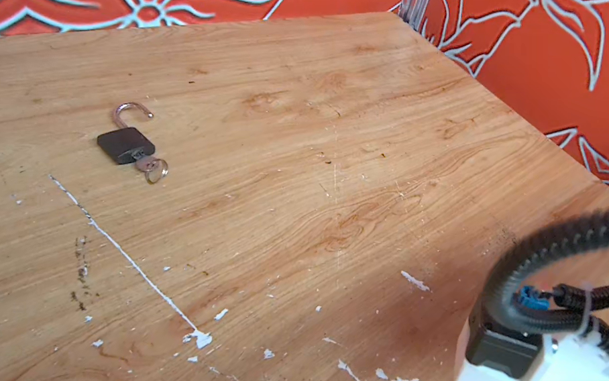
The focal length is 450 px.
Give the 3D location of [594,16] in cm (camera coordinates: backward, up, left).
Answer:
(-58.9, 23.9, -42.2)

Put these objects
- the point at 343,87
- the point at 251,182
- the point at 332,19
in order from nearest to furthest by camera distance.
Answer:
the point at 251,182 < the point at 343,87 < the point at 332,19

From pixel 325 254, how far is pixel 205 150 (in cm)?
15.0

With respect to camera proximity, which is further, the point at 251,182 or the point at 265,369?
the point at 251,182

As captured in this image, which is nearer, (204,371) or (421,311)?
(204,371)

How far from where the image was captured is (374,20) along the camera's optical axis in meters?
0.749

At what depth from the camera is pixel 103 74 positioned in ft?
1.635

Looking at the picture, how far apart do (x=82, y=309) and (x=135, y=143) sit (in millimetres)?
146

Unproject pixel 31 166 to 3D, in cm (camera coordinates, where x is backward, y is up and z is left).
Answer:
(-40.1, 1.6, 19.9)

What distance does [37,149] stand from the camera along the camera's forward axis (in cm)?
41.4

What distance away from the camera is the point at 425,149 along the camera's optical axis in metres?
0.523

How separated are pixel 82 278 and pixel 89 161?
11.0 cm

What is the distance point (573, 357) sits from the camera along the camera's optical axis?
0.192 metres

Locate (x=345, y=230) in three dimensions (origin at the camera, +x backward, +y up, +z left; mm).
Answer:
(-411, -34, -40)

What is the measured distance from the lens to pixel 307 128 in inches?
19.96

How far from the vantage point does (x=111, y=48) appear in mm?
530

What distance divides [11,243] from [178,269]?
0.103 metres

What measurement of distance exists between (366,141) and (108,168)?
24.8 cm

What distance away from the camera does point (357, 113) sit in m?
0.548

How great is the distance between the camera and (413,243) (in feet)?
1.360

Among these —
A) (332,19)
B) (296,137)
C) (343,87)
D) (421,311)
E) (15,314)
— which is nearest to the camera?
(15,314)

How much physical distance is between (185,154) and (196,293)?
0.464 ft

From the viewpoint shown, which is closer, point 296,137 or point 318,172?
point 318,172
